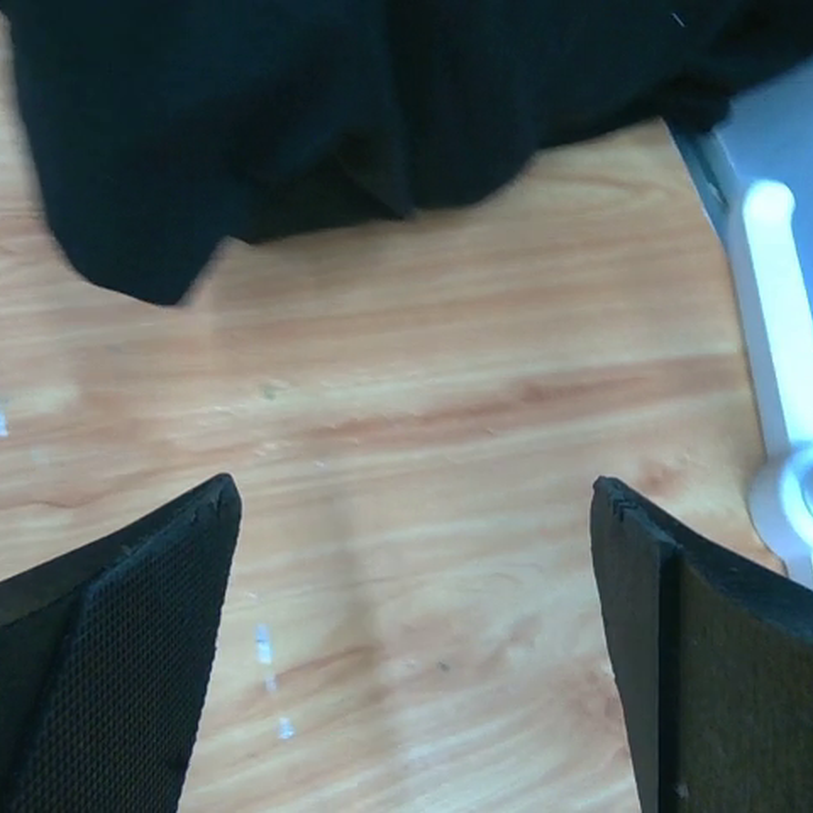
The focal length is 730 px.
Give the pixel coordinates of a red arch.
Not found.

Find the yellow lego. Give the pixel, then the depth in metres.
No yellow lego in this image.

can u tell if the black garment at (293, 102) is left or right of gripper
left

